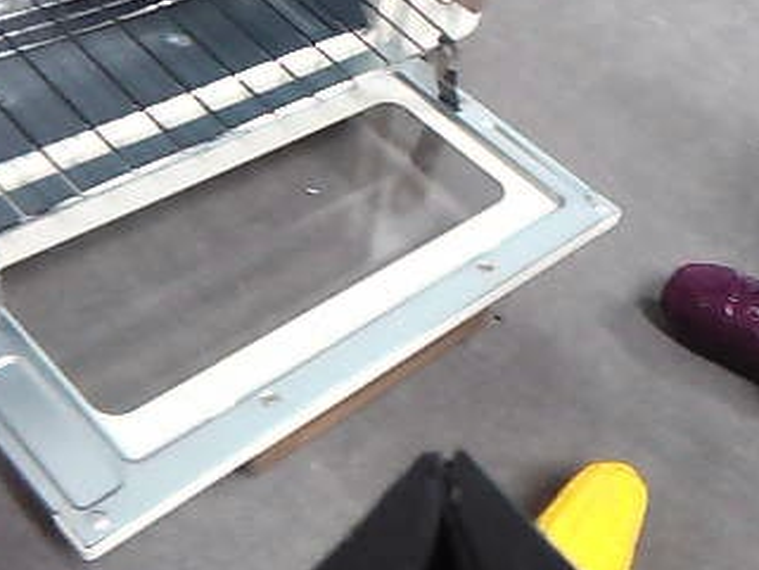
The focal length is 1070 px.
**Question:** If the robot turns its camera a little to the right, does the eggplant move toward the middle of the view?
**Answer:** yes

**Question:** If the eggplant were slid left in the camera's view with the gripper held still, would the two get closer?
**Answer:** yes

